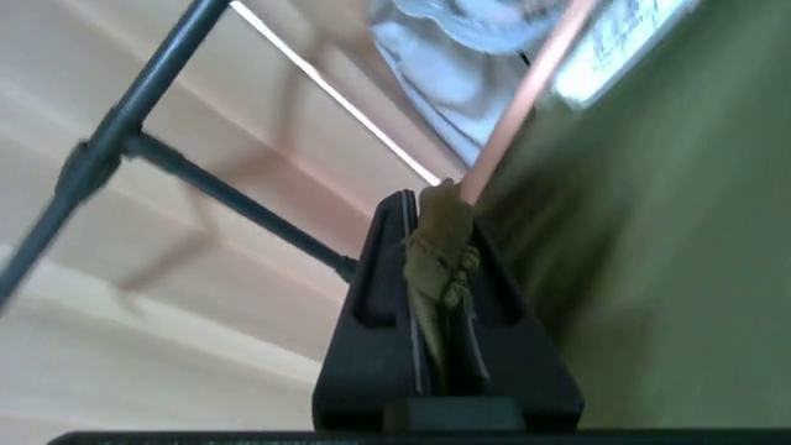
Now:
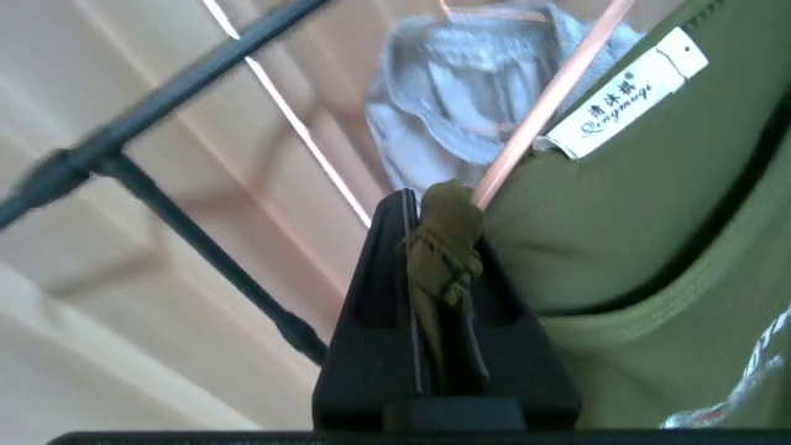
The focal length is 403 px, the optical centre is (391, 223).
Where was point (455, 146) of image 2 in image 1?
[477, 42]
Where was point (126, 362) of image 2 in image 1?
[208, 337]
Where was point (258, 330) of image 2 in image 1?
[320, 285]
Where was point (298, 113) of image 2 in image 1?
[304, 54]
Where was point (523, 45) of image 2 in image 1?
out of view
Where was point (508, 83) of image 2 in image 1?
out of view
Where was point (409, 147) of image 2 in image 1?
[427, 61]
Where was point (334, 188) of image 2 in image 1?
[359, 126]
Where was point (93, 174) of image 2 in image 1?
[122, 159]
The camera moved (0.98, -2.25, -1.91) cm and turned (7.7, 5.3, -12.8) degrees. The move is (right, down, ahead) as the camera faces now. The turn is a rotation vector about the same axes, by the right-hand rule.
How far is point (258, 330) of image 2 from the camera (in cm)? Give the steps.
Same point in image 1: (320, 285)
Lens distortion: small
Corrected for the turn = (320, 285) rotated by (-7.7, -5.3, 12.8) degrees = (260, 321)
Shift in y = 321 - 330 = -9 px, too small to triangulate
Estimated depth ~ 74.2 cm
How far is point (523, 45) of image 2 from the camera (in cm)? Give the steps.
Same point in image 1: out of view, so can't triangulate
Estimated depth ~ 38.7 cm
